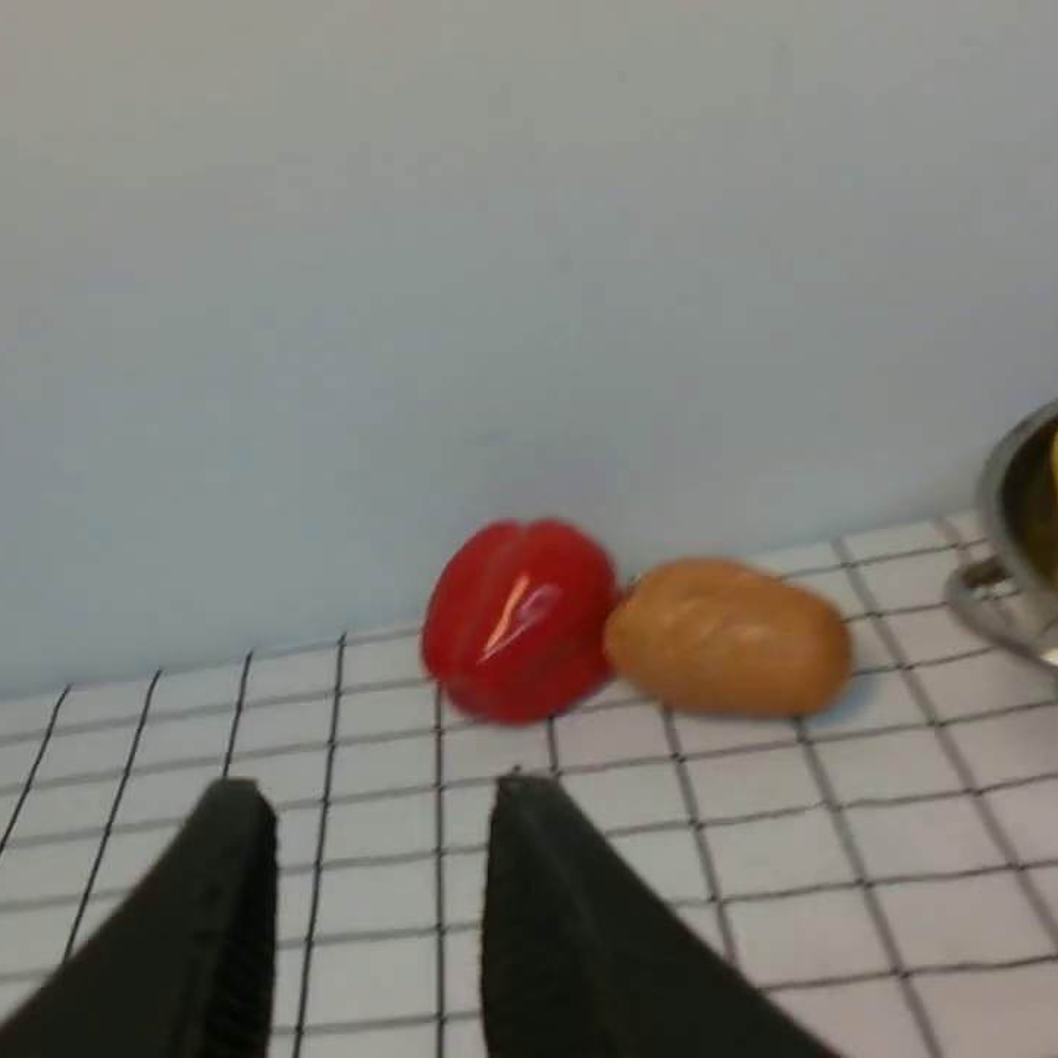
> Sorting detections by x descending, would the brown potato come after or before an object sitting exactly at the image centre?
before
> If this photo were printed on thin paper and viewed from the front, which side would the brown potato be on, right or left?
right
